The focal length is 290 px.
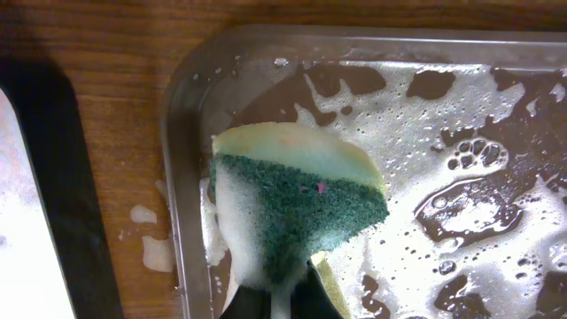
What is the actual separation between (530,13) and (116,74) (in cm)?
19.9

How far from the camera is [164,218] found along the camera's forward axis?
171 mm

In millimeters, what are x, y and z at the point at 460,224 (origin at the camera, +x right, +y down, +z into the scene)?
(103, 38, 166)

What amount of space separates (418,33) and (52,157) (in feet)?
0.57

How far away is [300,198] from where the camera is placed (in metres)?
0.08

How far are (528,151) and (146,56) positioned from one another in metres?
0.20

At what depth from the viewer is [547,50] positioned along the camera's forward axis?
13.1 centimetres

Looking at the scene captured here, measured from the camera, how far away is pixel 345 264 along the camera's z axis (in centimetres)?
17.7

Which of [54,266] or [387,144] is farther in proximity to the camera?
[54,266]

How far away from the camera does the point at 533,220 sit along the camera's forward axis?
6.48 inches

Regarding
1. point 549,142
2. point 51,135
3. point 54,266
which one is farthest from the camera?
point 54,266

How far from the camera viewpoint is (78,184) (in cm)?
14.6

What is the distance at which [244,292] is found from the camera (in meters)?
0.07

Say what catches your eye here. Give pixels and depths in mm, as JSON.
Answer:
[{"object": "tray", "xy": [183, 197], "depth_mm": 156}]

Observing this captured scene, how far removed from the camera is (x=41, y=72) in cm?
13.5

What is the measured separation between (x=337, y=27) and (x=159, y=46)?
0.09m

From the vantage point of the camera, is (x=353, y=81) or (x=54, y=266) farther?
(x=54, y=266)

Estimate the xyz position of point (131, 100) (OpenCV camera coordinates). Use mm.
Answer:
(-79, -31, 148)
